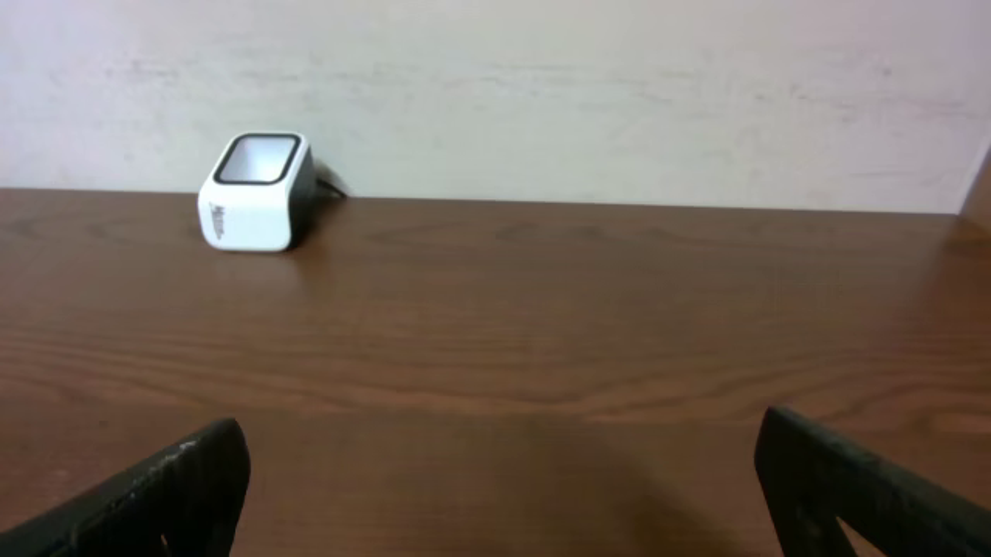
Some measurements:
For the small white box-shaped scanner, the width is 10.4 centimeters.
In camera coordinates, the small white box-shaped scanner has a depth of 46.5 centimeters.
